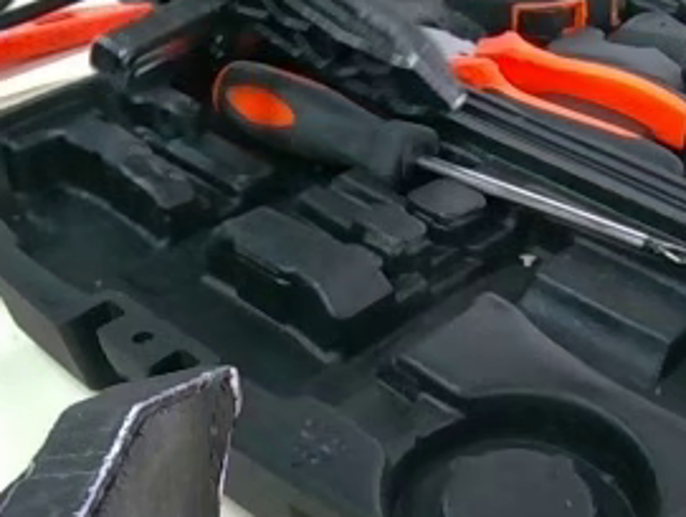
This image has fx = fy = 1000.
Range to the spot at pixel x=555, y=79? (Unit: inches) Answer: About 13.8in.
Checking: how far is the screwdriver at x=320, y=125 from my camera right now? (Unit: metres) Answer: About 0.319m.
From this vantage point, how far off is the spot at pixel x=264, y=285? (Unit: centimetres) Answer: About 26.9cm.
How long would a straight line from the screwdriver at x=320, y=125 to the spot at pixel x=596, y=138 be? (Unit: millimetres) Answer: About 85mm.
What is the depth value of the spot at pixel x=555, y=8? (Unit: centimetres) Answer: About 38.3cm.
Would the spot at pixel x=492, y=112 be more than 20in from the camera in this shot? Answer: No.
